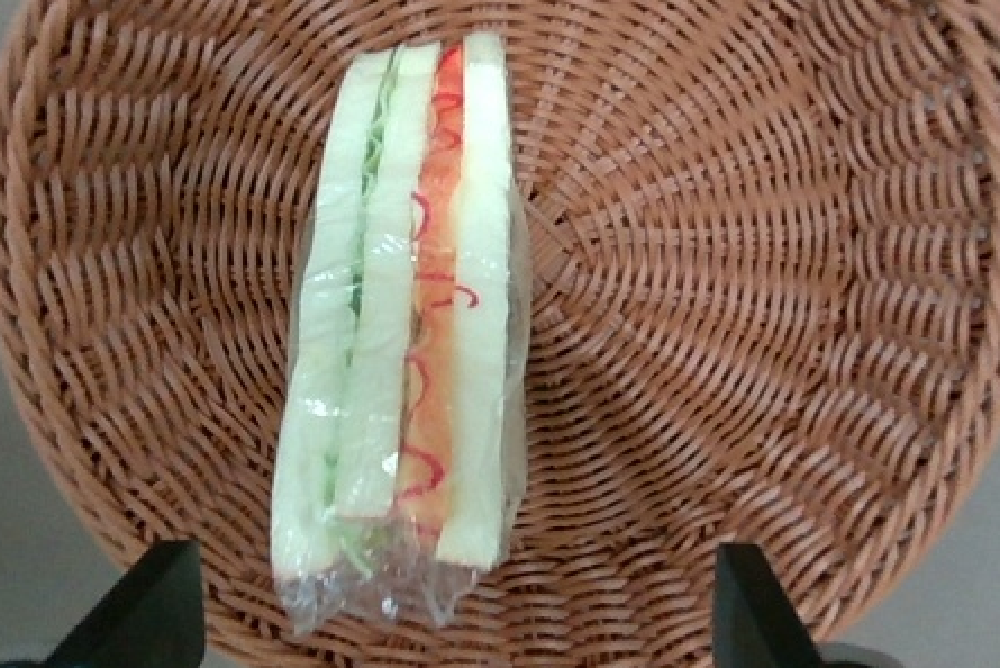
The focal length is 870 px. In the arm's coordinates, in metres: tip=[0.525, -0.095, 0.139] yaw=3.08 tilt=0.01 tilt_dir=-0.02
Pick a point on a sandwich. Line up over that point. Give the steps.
Sandwich: pixel (405, 331)
Spot straight below the gripper: (472, 513)
Error right in the image: about -0.015 m
Error up in the image: about 0.035 m
Image right, in the arm's axes = (cos(yaw), sin(yaw)) = (cos(3.08), sin(3.08)) = (-0.998, 0.062)
Image up, in the arm's axes = (-sin(yaw), cos(yaw)) = (-0.062, -0.998)
Move = error right * image right + error up * image up = -0.015 * (-0.998, 0.062) + 0.035 * (-0.062, -0.998) = (0.013, -0.036) m
Target = tip + move = (0.525, -0.095) + (0.013, -0.036) = (0.538, -0.131) m
Distance to move = sqrt(0.013^2 + (-0.036)^2) = 0.038 m
Lined up already (within 0.02 m)? 0.038 >= 0.02, so no
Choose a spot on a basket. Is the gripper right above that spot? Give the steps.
Basket: pixel (771, 64)
Spot straight below the gripper: (472, 513)
Error right in the image: about 0.086 m
Error up in the image: about 0.097 m
Image right, in the arm's axes = (cos(yaw), sin(yaw)) = (cos(3.08), sin(3.08)) = (-0.998, 0.062)
Image up, in the arm's axes = (-sin(yaw), cos(yaw)) = (-0.062, -0.998)
Move = error right * image right + error up * image up = 0.086 * (-0.998, 0.062) + 0.097 * (-0.062, -0.998) = (-0.092, -0.091) m
Target = tip + move = (0.525, -0.095) + (-0.092, -0.091) = (0.433, -0.186) m
Distance to move = sqrt((-0.092)^2 + (-0.091)^2) = 0.129 m
Lined up (within 0.02 m)? 0.129 >= 0.02, so no
